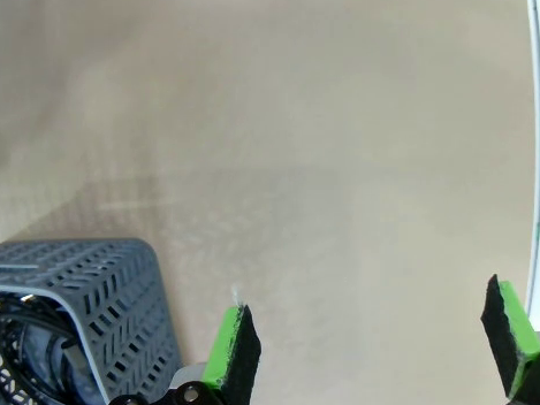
What's farther from the viewpoint: the grey lattice basket at <123, 308> or pixel <10, 318>?
Pixel <10, 318>
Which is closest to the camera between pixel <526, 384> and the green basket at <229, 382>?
This image doesn't seem to have a green basket in it.
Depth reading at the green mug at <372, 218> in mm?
I can't find the green mug in this picture.
How far is pixel <441, 216> to pixel <433, 303> in mm?
72 mm
